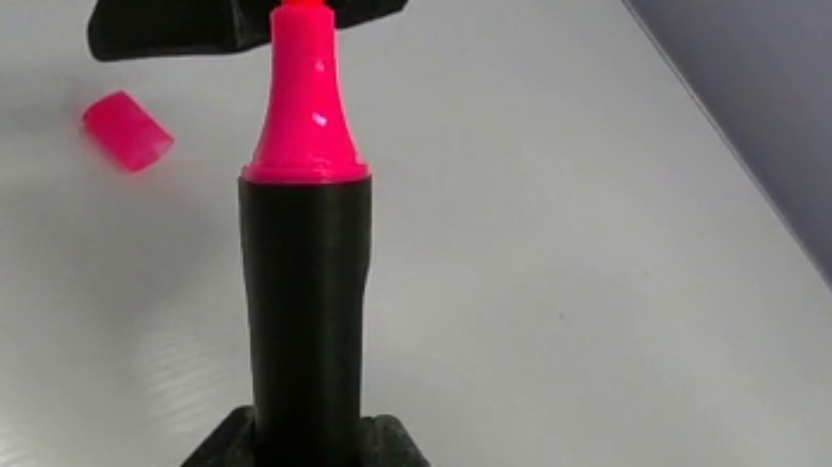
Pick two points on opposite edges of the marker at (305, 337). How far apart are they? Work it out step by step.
True span ≈ 1.4 cm
Edges: (251, 337), (361, 337)
Span in pixels = 361 - 251 = 110 px
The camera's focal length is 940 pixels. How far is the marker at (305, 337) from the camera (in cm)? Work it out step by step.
Distance from the camera = focal length × true span / span in pixels = 940 × 1.4 / 110 = 12.0 cm
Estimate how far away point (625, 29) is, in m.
0.71
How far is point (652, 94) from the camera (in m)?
0.68
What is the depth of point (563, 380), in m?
0.47
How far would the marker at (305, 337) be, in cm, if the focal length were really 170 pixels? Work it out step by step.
Distance from the camera = focal length × true span / span in pixels = 170 × 1.4 / 110 = 2.2 cm
